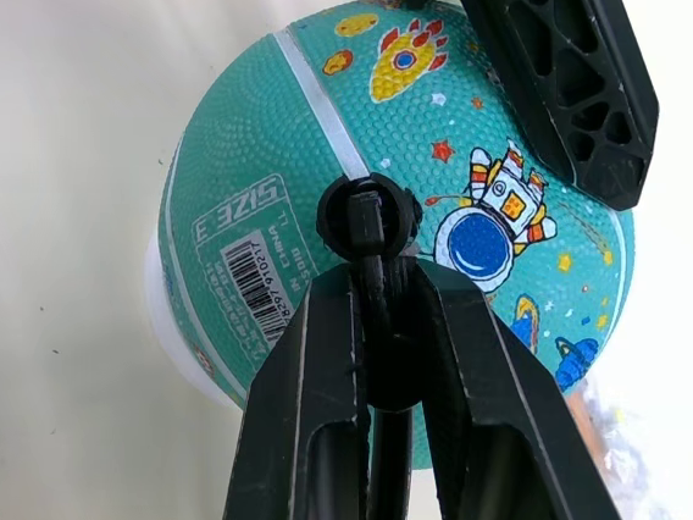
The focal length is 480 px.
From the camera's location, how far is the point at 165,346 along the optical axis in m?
0.186

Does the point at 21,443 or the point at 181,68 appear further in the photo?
the point at 181,68

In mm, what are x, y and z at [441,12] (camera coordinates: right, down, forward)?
(26, -69, 130)

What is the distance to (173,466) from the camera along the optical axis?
0.566 feet

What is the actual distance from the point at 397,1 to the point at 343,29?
21 mm

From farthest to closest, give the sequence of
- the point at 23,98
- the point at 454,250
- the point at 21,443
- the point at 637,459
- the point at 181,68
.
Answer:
the point at 637,459 > the point at 181,68 > the point at 23,98 > the point at 21,443 > the point at 454,250

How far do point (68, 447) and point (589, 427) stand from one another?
1.583 feet

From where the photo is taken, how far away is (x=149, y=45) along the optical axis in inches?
9.03

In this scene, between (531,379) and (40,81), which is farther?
(40,81)

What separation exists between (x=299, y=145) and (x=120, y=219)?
110 millimetres

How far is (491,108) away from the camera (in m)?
0.119

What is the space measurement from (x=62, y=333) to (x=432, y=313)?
0.136m

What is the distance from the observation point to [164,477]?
0.168 metres

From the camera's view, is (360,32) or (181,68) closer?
(360,32)

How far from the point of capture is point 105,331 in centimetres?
16.9

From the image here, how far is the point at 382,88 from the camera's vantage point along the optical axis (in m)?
0.116

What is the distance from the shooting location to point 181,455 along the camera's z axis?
177 mm

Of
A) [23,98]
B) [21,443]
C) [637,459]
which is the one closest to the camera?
[21,443]

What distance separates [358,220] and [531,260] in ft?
0.175

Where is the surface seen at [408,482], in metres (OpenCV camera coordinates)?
(0.011, 0.041, 0.089)

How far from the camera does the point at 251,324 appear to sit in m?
0.122

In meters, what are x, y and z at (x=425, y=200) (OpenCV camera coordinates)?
(0.018, -0.014, 0.111)

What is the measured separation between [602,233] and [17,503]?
180mm
